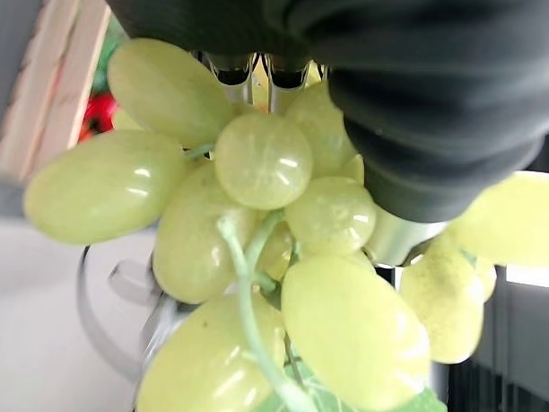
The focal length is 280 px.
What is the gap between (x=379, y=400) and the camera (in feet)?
0.224

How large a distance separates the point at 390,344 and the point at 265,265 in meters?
0.043

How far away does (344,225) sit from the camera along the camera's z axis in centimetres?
8.0

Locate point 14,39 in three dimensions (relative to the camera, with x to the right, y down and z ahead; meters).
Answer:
(-0.419, -0.269, 0.471)

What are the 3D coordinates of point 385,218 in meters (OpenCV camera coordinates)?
(0.033, 0.004, 0.082)

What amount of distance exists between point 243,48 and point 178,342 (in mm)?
84

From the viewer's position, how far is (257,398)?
7.5 cm

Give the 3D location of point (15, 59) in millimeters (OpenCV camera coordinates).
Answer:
(-417, -235, 472)

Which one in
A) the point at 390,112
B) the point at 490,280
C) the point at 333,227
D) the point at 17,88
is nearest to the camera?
the point at 390,112

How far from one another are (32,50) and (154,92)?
595 millimetres

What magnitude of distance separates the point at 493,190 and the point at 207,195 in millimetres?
110

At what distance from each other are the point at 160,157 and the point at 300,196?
4.2 centimetres

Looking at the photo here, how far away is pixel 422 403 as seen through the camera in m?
0.091

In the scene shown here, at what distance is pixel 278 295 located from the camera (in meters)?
0.090

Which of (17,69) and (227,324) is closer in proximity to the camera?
(227,324)

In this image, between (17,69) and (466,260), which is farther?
(17,69)

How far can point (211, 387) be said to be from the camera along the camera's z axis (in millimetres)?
73

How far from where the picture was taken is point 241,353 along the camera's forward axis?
0.253 ft

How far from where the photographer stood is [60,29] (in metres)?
0.504

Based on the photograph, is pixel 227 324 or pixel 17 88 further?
pixel 17 88

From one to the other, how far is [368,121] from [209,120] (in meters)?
0.049

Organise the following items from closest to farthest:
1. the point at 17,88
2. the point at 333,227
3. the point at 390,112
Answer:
1. the point at 390,112
2. the point at 333,227
3. the point at 17,88

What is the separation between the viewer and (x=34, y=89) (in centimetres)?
46.8
